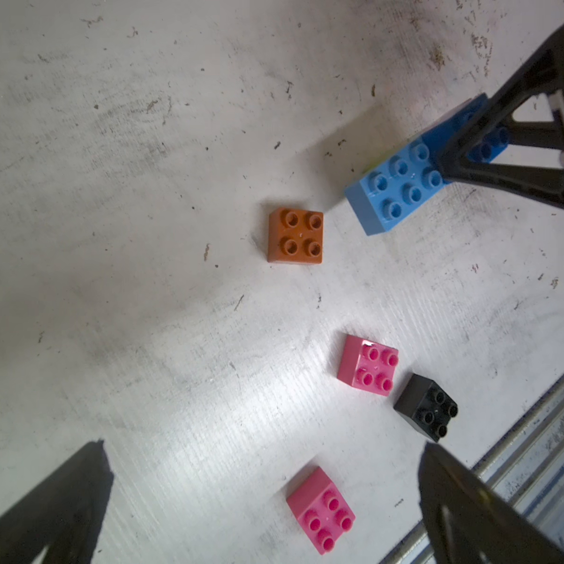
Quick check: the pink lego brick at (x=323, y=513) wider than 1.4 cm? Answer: yes
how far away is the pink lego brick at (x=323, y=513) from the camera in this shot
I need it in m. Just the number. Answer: 0.202
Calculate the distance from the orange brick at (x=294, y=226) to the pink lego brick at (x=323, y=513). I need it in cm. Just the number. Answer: 17.3
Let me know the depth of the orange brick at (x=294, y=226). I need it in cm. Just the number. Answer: 19.4
